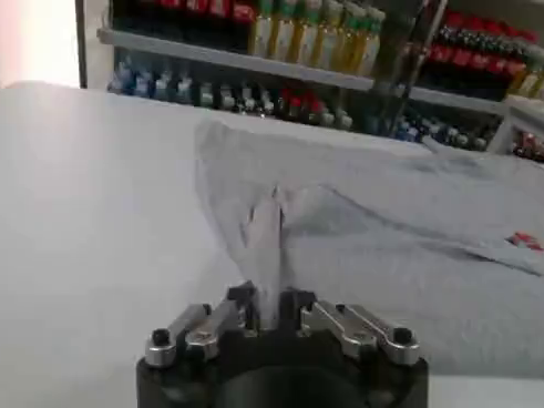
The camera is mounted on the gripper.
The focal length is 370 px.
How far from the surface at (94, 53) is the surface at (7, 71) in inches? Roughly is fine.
About 36in.
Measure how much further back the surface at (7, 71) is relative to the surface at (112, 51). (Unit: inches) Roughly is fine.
About 20in.
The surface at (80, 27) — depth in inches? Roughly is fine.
About 39in.
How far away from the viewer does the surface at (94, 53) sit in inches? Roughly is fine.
About 43in.
